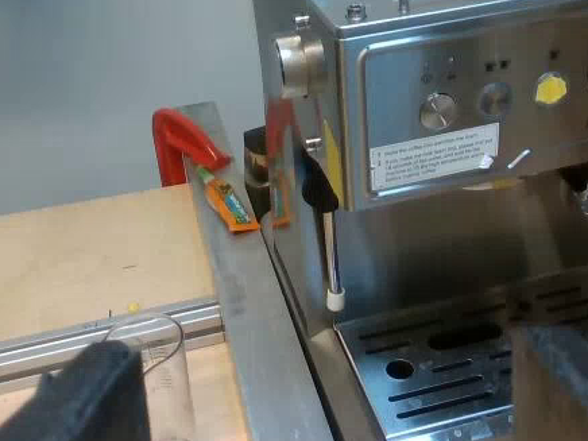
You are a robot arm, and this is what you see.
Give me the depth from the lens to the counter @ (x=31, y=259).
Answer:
80.5 cm.
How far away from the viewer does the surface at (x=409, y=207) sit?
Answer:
56.5 cm.
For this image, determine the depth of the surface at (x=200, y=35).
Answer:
133.8 cm.
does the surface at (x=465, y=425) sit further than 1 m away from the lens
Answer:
No.
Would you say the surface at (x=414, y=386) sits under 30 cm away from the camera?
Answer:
No.
